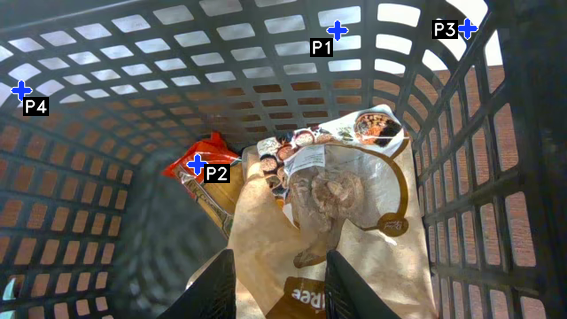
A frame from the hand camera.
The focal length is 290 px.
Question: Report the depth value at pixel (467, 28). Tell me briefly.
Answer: Looks like 5.4 inches.

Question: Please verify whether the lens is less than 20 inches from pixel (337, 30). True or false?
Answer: true

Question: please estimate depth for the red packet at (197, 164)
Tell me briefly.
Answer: 13.8 inches or so.

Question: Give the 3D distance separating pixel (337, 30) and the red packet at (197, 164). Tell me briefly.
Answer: I get 9.1 inches.

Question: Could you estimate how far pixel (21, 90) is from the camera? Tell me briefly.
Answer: 10.8 inches, roughly.

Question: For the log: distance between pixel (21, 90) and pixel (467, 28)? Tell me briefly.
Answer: approx 14.4 inches

